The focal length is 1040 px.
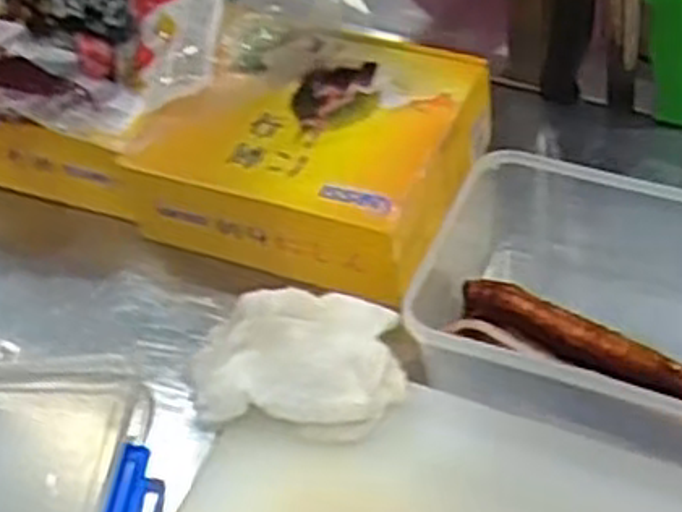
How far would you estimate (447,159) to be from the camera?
0.727 m

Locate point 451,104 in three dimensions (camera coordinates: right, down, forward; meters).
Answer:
(0.076, -0.104, 0.709)

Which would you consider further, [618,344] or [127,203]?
[127,203]

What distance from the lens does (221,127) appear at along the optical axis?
0.712 meters

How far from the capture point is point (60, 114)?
0.717 meters

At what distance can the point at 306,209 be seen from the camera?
663 millimetres

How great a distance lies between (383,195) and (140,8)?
0.241 meters

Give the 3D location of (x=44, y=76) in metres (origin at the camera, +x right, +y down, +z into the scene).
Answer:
(-0.200, -0.121, 0.713)

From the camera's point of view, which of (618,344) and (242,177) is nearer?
(618,344)

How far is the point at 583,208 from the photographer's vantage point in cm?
68.1

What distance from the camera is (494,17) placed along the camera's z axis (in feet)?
2.806

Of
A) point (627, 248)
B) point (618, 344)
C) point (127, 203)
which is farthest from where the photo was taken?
point (127, 203)

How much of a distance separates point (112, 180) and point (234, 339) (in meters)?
0.191

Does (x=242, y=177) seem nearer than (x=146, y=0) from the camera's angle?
Yes

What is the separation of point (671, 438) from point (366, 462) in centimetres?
17.4

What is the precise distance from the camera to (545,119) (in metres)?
0.785

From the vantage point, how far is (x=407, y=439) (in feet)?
1.969

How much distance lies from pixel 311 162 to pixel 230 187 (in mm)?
55

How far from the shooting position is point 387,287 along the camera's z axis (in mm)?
686

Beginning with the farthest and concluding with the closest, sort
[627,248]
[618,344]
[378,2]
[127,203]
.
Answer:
1. [378,2]
2. [127,203]
3. [627,248]
4. [618,344]

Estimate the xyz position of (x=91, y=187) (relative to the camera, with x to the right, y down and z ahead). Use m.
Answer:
(-0.179, -0.050, 0.765)

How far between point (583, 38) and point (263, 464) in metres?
0.401

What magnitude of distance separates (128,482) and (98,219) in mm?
239
